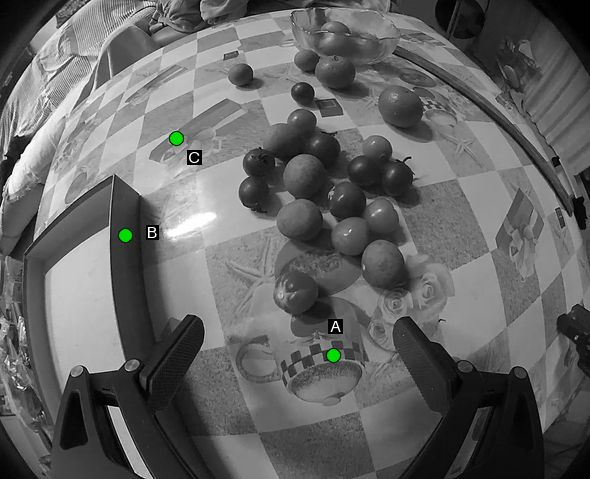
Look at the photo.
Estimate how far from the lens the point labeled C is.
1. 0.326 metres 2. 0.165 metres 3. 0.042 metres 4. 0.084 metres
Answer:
2
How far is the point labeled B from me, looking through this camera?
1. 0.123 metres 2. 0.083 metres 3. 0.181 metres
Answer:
1
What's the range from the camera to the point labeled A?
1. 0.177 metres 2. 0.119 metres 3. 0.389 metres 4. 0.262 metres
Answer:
2
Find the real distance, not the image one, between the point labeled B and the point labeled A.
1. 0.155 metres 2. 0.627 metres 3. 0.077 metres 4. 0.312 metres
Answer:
1
